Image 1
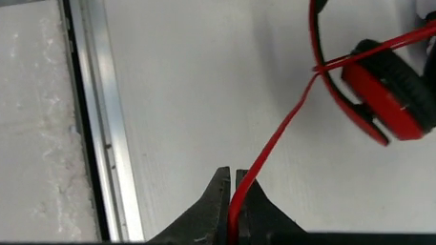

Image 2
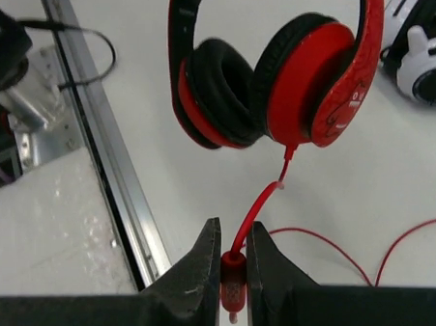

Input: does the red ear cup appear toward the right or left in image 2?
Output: Right
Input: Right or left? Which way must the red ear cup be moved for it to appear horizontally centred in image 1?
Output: Left
